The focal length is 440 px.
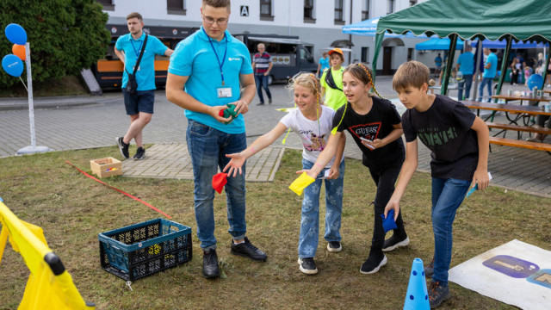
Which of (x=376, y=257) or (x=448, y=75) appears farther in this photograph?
(x=448, y=75)

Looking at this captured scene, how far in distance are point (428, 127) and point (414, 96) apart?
257mm

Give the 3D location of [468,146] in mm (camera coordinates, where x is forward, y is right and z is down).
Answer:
(2924, 1272, -54)

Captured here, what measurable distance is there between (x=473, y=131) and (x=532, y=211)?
2.50 meters

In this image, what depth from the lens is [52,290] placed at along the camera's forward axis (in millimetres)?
1723

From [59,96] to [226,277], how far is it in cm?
1655

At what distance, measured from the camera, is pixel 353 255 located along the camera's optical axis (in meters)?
3.79

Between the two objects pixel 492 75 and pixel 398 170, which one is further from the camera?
pixel 492 75

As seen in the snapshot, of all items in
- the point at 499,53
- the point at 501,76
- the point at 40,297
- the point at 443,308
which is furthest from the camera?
the point at 499,53

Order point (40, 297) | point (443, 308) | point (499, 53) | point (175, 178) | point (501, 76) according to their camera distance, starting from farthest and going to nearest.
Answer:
point (499, 53), point (501, 76), point (175, 178), point (443, 308), point (40, 297)

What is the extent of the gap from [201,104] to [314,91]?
2.79 feet

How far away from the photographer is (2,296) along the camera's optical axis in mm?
3061

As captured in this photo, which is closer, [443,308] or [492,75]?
[443,308]

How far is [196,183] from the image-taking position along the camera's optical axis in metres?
3.35

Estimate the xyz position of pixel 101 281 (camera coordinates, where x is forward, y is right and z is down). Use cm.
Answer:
(330, -129, 94)

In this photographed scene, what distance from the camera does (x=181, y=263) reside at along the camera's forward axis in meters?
3.58

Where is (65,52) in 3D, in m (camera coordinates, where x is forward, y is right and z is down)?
(16.33, -7.73, -3.75)

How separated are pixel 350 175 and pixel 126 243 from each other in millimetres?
3448

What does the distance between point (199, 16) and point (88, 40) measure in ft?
39.8

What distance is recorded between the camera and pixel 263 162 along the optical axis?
6.91 meters

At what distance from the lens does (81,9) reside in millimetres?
16922

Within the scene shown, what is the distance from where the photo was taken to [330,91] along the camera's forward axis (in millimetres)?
7113

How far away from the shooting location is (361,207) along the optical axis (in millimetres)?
4953
